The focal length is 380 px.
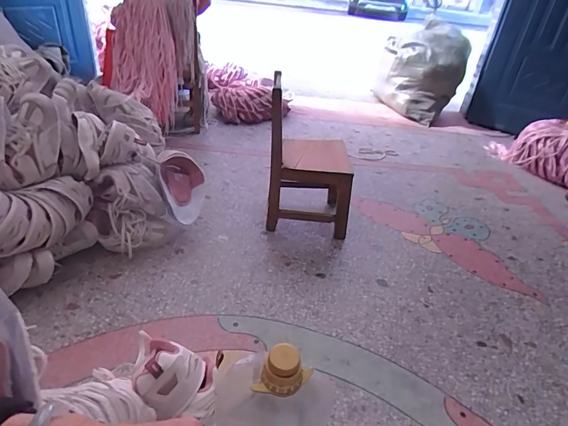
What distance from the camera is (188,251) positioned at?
118.4 cm

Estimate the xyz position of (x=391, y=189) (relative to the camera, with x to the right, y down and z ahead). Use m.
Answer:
(0.464, -0.102, 1.643)

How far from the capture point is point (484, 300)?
111.6 cm

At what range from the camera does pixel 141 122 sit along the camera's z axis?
57.64 inches

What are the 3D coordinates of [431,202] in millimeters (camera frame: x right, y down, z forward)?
(620, -46, 1591)

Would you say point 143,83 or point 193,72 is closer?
point 143,83

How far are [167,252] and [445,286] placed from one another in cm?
84.9

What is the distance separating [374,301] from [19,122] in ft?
3.351

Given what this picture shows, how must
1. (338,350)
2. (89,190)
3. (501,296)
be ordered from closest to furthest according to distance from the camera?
(338,350) < (89,190) < (501,296)

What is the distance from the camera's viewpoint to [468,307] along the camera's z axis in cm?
107.6

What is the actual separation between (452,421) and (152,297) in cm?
76.1

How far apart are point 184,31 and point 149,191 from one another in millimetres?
953

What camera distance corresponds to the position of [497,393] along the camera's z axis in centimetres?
85.9

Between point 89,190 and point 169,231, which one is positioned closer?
point 89,190

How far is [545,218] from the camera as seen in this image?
155.9cm

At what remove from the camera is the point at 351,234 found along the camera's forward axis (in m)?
1.351

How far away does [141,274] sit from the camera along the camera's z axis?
1.073 meters

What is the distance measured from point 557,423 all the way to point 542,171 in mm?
1435

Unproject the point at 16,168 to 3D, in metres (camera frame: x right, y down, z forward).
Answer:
(-0.631, -0.105, 0.895)

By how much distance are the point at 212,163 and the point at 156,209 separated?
2.077 ft

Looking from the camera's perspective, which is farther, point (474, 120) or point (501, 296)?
point (474, 120)

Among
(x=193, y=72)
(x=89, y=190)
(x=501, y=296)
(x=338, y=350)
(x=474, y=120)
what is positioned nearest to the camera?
(x=338, y=350)

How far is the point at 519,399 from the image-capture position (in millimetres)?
853
